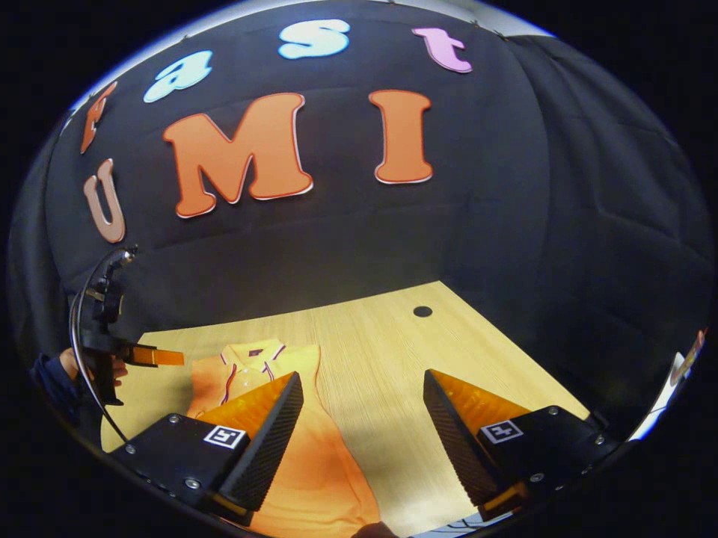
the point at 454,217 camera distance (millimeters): 672
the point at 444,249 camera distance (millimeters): 721
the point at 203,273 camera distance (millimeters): 557
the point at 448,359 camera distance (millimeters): 424
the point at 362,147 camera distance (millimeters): 508
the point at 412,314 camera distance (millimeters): 608
